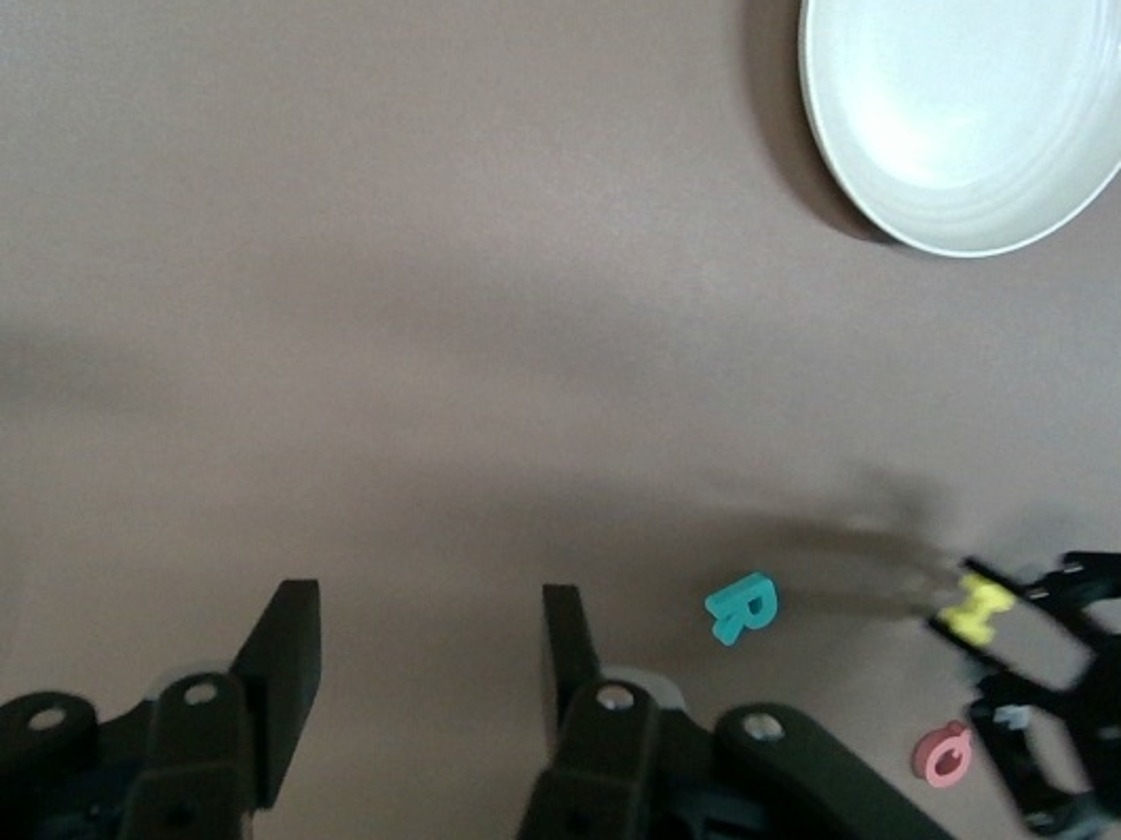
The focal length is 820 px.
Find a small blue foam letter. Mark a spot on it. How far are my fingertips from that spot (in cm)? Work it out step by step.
Where the fingertips would meet: at (428, 651), depth ~ 16.4 cm
Small blue foam letter: at (742, 606), depth ~ 39.7 cm
Ahead = object depth - fingertip depth = 39.7 - 16.4 = 23.3 cm
Right of the fingertips ~ 13.8 cm
Down from the fingertips ~ 6.7 cm
Distance = sqrt(ahead**2 + right**2 + down**2) = sqrt(23.3**2 + 13.8**2 + 6.7**2) = 27.9 cm
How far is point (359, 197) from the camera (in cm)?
31.4
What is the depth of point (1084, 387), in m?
0.441
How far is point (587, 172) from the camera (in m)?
0.337
